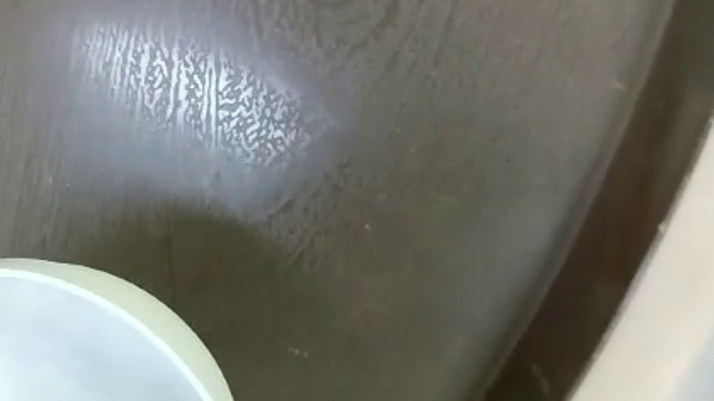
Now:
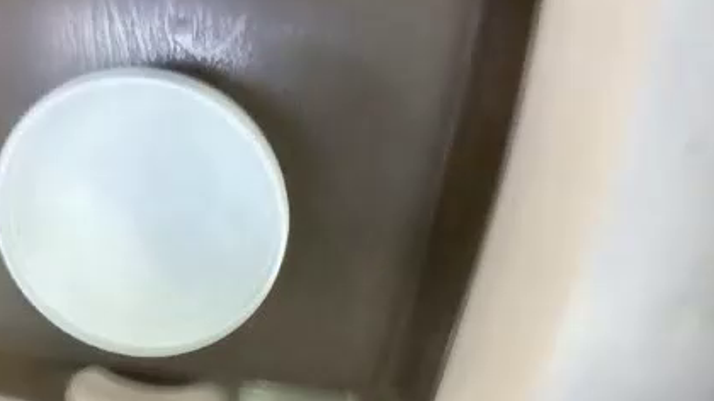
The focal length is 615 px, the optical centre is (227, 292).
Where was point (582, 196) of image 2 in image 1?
out of view
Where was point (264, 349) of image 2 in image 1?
out of view
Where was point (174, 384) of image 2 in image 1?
out of view
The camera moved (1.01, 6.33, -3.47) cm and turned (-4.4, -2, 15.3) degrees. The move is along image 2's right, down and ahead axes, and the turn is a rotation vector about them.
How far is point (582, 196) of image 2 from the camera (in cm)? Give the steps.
Same point in image 1: out of view, so can't triangulate
Depth by eye ≈ 26.7 cm
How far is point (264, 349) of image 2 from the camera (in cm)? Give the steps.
Same point in image 1: out of view, so can't triangulate
Depth by eye ≈ 31.2 cm
